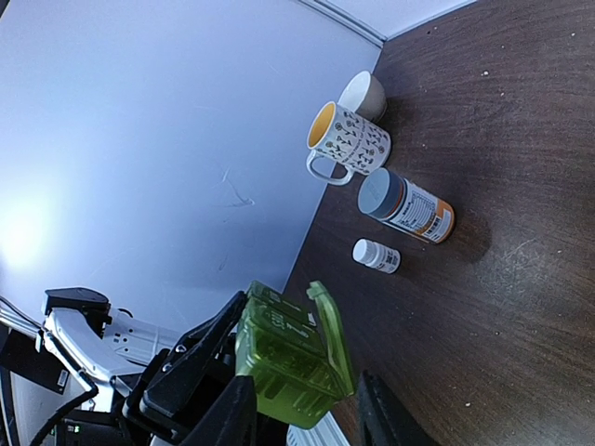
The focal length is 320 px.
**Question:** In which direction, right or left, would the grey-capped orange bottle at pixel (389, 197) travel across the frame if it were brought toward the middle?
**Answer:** left

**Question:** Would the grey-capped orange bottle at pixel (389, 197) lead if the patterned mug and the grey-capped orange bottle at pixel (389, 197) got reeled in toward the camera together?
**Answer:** yes

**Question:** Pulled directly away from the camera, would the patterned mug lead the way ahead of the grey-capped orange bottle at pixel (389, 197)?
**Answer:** yes

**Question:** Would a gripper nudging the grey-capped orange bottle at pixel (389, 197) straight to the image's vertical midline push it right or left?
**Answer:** left

